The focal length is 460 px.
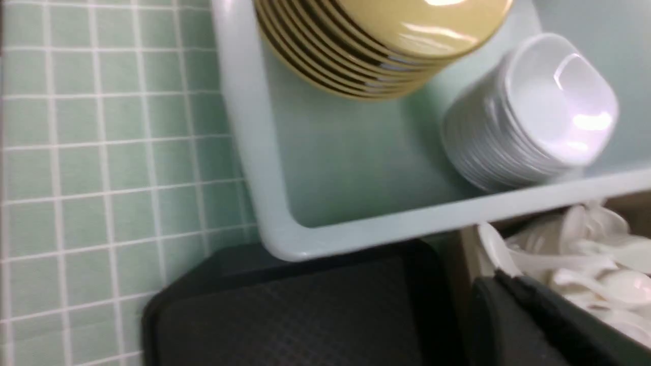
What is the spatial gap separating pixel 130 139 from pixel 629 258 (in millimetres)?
544

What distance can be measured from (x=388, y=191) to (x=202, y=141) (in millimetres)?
205

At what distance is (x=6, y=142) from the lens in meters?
0.41

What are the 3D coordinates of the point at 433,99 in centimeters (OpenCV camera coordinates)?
(12.0, -11.2, 56.3)

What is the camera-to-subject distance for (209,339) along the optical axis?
417mm

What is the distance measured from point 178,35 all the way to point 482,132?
32.6 cm

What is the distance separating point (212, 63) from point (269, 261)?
0.718 ft

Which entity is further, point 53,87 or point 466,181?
point 466,181

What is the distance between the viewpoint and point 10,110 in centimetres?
41.2

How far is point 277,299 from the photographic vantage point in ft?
1.46

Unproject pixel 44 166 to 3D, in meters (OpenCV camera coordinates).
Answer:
(-0.257, -0.022, 0.410)

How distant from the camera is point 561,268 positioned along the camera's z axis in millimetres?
470

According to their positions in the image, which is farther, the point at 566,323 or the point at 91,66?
the point at 91,66

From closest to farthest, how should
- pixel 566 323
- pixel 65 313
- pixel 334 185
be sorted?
pixel 566 323 → pixel 65 313 → pixel 334 185

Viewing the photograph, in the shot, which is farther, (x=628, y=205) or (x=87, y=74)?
(x=628, y=205)

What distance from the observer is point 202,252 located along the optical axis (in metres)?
0.44

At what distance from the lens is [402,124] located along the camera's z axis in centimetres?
53.9

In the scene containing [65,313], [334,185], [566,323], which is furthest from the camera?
[334,185]

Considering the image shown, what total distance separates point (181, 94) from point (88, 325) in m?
0.23

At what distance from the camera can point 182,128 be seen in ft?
1.51

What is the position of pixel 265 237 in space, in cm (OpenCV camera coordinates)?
(-4.8, 3.2, 32.0)

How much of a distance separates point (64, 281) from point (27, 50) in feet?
0.72

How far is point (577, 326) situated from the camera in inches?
3.49
